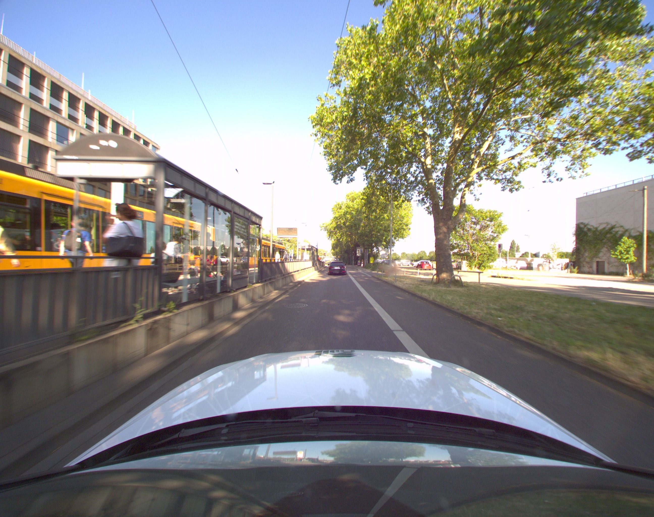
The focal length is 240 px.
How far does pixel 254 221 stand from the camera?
8.91 metres

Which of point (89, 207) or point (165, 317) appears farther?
point (89, 207)

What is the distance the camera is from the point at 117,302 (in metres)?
3.28

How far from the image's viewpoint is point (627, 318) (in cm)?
545

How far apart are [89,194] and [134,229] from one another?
249 inches

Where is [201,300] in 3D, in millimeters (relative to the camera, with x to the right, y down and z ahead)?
(-2927, 955, 5523)

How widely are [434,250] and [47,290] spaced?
14.9m

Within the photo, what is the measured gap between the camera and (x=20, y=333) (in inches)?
89.6

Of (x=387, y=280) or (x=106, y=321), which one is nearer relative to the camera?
(x=106, y=321)

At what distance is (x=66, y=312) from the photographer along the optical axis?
2.66m

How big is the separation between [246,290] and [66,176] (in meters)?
4.62

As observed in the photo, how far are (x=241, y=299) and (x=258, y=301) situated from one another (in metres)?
1.07

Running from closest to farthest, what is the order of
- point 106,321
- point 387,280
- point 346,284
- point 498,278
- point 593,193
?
1. point 106,321
2. point 346,284
3. point 387,280
4. point 498,278
5. point 593,193

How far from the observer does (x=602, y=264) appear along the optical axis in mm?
43279

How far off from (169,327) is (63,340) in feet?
4.65

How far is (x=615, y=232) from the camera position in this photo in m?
41.0

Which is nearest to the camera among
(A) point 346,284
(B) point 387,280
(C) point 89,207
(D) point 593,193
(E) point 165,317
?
(E) point 165,317

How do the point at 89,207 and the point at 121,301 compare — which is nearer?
the point at 121,301

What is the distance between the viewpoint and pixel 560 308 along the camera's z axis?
6643 mm

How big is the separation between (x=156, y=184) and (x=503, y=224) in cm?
4141

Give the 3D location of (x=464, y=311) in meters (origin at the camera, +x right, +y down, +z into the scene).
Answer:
(3.47, 1.40, 6.40)

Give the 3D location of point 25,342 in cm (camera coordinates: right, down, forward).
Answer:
(-288, 79, 230)

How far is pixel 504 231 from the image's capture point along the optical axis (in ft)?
105
